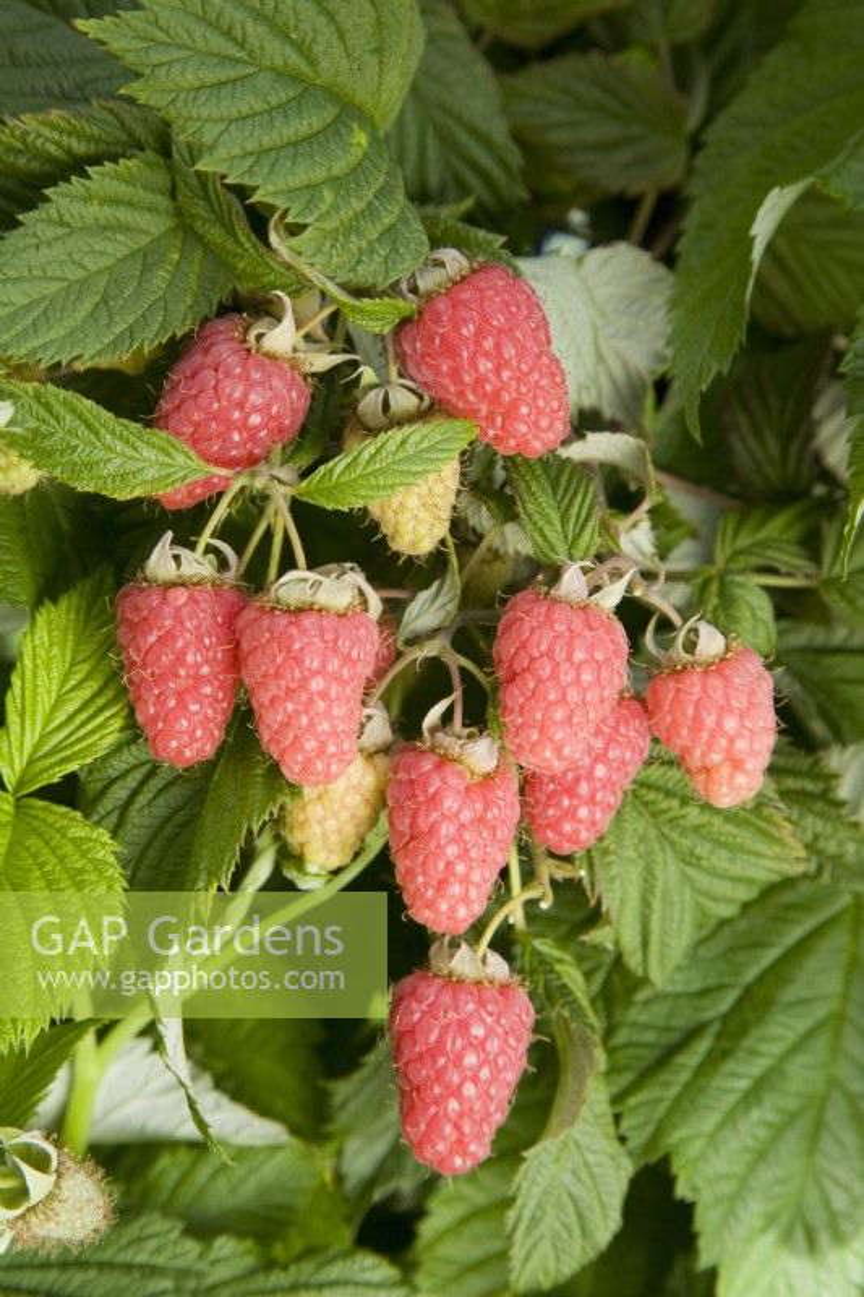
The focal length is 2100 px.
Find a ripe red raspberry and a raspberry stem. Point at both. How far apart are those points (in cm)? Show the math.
Ripe red raspberry: pixel (457, 1059), depth ≈ 25.7 cm
Raspberry stem: pixel (516, 886), depth ≈ 27.5 cm
Difference across the image ≈ 2.1 cm
Depth difference = 27.5 − 25.7 = 1.8 cm
Straight-line distance = √(difference across the image² + depth difference²) = √(2.1² + 1.8²) = 2.8 cm
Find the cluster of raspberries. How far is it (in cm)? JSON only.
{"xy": [357, 649], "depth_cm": 24.6}
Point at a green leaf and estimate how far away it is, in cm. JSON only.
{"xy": [569, 1140], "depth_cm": 29.4}
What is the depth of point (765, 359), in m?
0.33
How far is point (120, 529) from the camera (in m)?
0.29
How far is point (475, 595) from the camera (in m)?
0.28
